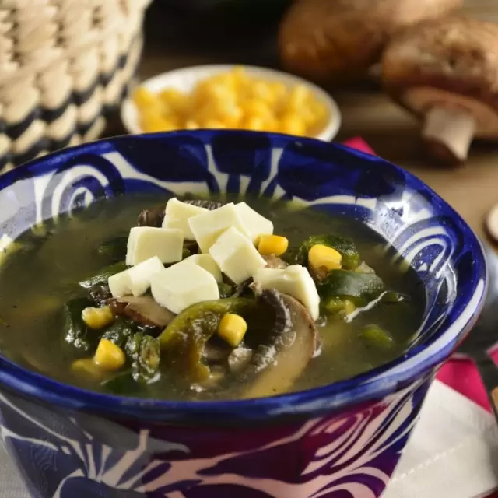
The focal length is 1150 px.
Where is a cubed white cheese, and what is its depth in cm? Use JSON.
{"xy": [184, 286], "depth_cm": 31.7}
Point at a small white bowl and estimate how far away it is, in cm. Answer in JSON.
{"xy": [208, 71], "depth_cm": 53.3}
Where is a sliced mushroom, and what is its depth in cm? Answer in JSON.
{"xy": [280, 348], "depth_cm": 31.3}
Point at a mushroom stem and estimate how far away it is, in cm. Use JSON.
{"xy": [449, 133], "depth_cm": 48.1}
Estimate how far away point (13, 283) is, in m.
0.344
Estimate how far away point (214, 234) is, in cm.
33.6
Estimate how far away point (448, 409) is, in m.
0.356
